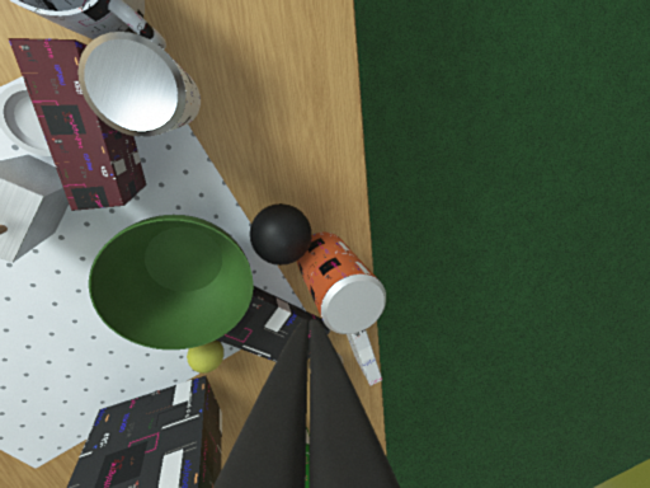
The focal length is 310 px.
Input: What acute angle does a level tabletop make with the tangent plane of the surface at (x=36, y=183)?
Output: Around 90 degrees
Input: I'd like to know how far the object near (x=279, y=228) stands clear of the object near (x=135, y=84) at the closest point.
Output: Around 10.3cm
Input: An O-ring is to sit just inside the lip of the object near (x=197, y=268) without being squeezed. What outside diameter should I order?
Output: Around 13.7cm
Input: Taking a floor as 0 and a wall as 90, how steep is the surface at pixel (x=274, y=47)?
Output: Around 0 degrees
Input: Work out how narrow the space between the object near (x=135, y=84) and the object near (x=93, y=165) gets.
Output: Around 1.2cm
